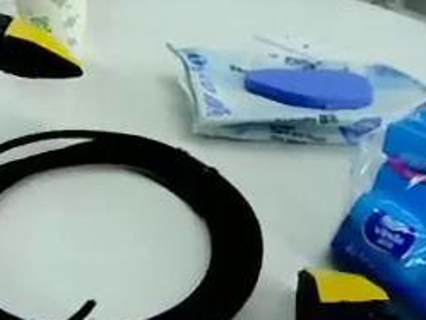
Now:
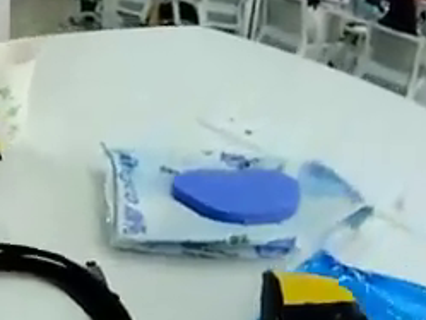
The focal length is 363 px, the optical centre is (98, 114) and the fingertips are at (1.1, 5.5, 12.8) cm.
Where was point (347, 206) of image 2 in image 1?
[419, 95]
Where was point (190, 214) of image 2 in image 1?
[270, 103]
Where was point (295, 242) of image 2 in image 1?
[380, 122]
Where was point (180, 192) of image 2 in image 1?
[256, 84]
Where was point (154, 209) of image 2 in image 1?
[233, 99]
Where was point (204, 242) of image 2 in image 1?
[293, 121]
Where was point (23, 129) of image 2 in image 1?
[81, 44]
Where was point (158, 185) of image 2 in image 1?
[231, 81]
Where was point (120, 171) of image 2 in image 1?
[192, 67]
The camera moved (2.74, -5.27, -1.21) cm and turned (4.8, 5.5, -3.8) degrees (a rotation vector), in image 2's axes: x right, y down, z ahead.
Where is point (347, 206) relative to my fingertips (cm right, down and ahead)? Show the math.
In image 1: (419, 95)
Lens distortion: too large to triangulate
Depth by eye ≈ 22.6 cm
Right of the camera ≈ 19.3 cm
Down from the camera ≈ 7.1 cm
Offset = (right, down, depth) - fingertips = (19.3, 7.1, 22.6) - (1.1, 5.5, 12.8) = (18.2, 1.6, 9.8) cm
Would closing now pinch that exact spot? no
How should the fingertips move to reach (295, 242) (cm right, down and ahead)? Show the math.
In image 1: (380, 122)
Lens distortion: too large to triangulate
Depth by eye ≈ 20.5 cm
Right of the camera ≈ 13.1 cm
Down from the camera ≈ 8.5 cm
Offset = (right, down, depth) - fingertips = (13.1, 8.5, 20.5) - (1.1, 5.5, 12.8) = (12.0, 3.0, 7.7) cm
Would closing now pinch that exact spot? no
